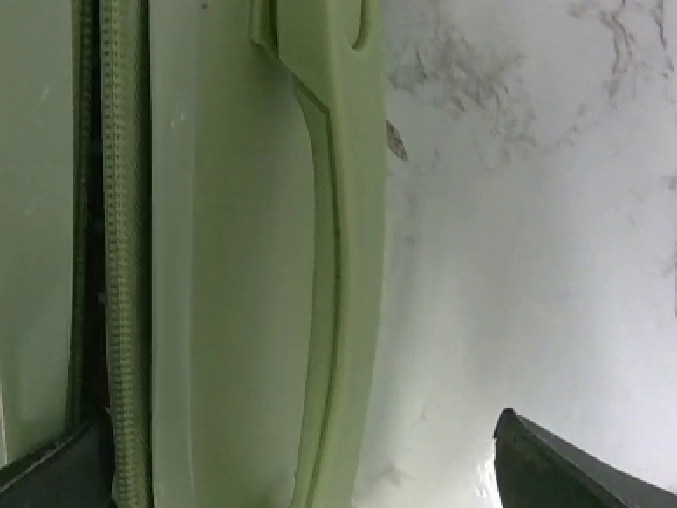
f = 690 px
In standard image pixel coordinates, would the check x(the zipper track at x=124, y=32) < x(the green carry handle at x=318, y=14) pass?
Yes.
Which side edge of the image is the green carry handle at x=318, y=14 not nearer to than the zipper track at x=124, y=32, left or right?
Left.
